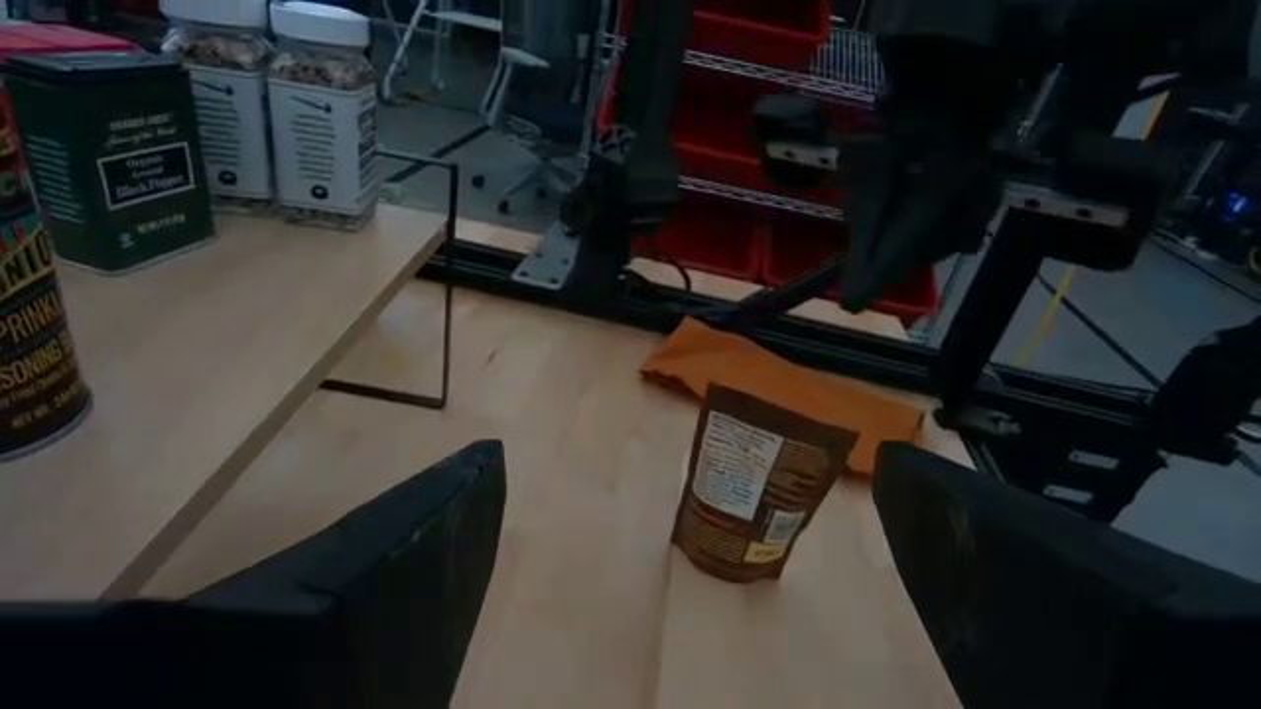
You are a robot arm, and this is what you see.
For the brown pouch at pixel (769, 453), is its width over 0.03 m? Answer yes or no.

yes

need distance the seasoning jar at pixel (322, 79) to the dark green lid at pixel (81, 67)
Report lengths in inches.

Straight line: 3.7 in.

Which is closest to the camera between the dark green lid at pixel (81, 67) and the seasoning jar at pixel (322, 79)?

The dark green lid is nearer.

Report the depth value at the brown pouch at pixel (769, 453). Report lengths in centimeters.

Roughly 33.7 cm.

